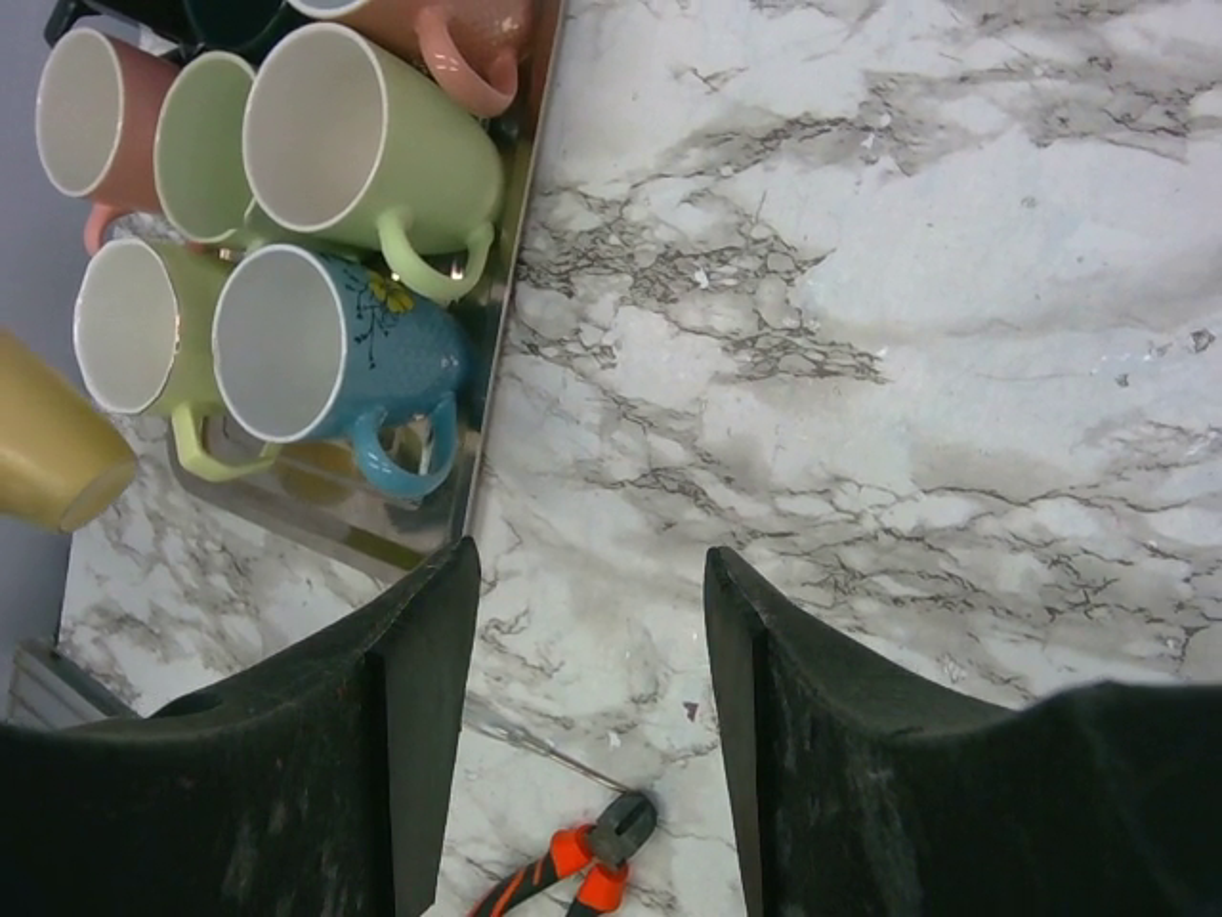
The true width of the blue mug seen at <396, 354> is 75 millimetres.
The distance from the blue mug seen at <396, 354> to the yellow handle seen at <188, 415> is 112 millimetres.
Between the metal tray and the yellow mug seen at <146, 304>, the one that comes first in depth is the yellow mug.
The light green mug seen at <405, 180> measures 76 millimetres across.
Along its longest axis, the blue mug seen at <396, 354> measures 113 millimetres.
